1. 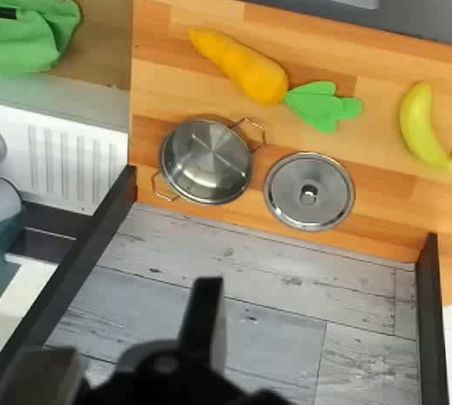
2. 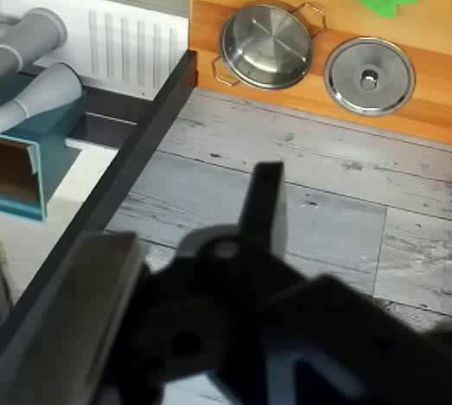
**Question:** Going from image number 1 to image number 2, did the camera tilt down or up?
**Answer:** down

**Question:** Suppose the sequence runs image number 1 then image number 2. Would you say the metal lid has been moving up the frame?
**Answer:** yes

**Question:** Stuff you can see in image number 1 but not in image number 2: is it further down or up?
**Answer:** up

